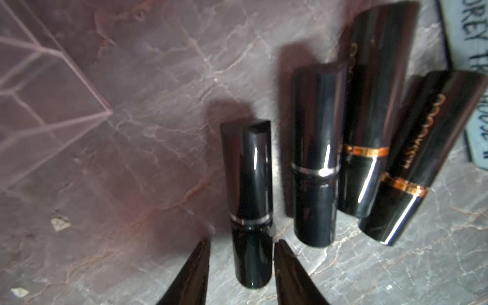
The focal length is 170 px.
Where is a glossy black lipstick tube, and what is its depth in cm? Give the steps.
Pixel: (255, 246)
Edge pixels: (228, 204), (272, 202)
Apparent span = √((272 − 228)² + (204 − 202)²) = 44 px
Actual span ≈ 1.9 cm
Distance from the camera = focal length × actual span ÷ apparent span = 170 × 1.9 ÷ 44 = 7.3 cm
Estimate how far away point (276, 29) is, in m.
0.068
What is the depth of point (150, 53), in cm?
6.5
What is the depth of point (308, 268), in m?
0.113
